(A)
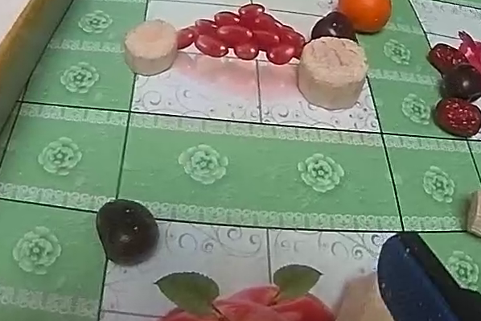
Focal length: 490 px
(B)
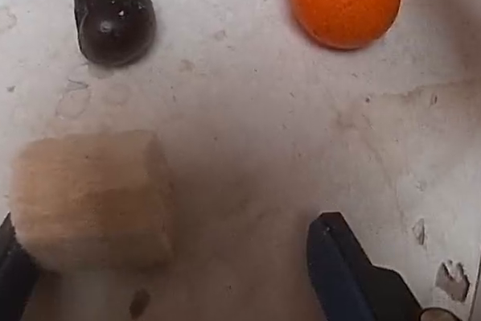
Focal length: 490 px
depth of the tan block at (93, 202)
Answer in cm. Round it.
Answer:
10
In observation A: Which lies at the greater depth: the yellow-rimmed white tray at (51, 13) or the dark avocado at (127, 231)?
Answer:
yellow-rimmed white tray
